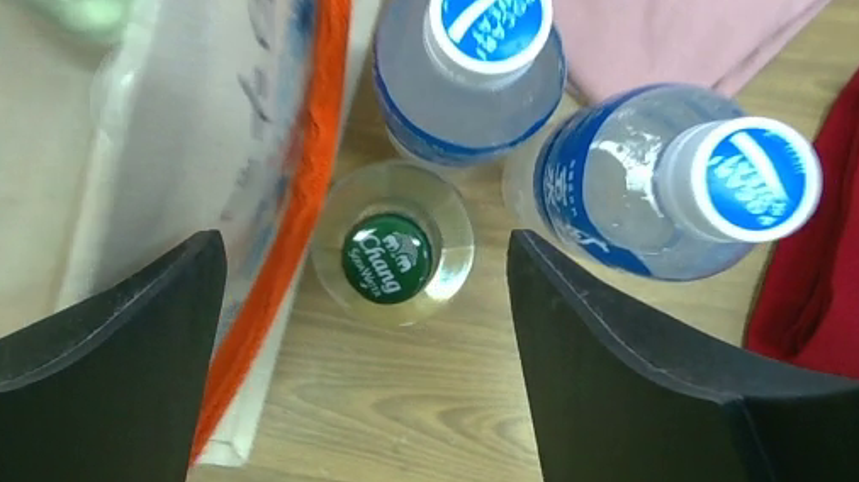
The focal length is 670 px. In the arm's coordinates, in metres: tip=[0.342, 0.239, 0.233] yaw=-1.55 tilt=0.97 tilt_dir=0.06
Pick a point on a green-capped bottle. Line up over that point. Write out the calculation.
Green-capped bottle: at (394, 245)
Spot straight below the gripper: (379, 241)
Error right in the picture ≈ 0.005 m
Error up in the picture ≈ -0.001 m
Picture right, in the arm's axes = (cos(yaw), sin(yaw)) = (cos(-1.55), sin(-1.55)) = (0.021, -1.000)
Picture up, in the arm's axes = (-sin(yaw), cos(yaw)) = (1.000, 0.021)
Move = error right · picture right + error up · picture up = 0.005 · (0.021, -1.000) + (-0.001) · (1.000, 0.021) = (-0.001, -0.005) m
Target = tip + move = (0.342, 0.239) + (-0.001, -0.005) = (0.341, 0.234) m
Length of the move = √((-0.001)² + (-0.005)²) = 0.005 m
Lined up already (within 0.02 m)? 0.005 < 0.02, so yes
